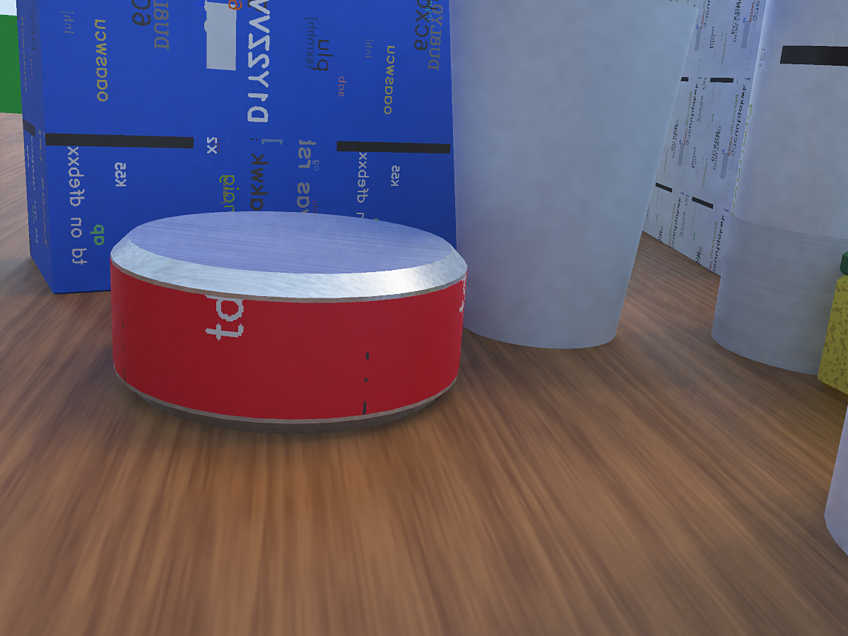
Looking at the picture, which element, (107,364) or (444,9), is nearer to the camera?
(107,364)

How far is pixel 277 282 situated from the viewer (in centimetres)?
17.2

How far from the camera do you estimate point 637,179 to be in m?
0.244

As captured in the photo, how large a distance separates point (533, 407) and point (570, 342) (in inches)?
2.07

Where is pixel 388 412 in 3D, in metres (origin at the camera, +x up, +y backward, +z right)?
(-0.020, -0.187, -0.008)

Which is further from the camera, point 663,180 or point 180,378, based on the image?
point 663,180

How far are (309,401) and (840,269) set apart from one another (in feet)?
0.485

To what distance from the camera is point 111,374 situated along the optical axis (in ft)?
0.689

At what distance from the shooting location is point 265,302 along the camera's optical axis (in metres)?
0.171

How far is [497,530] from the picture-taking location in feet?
0.492

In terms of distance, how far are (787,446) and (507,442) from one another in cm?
6.5

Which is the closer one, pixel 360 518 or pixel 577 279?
pixel 360 518

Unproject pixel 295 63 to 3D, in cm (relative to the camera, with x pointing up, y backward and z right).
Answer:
(8.6, -29.3, -4.4)

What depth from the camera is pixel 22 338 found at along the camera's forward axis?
0.757 ft

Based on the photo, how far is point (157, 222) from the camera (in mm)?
216

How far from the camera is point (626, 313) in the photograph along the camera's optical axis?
11.89 inches

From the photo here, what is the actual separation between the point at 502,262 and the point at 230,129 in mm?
106
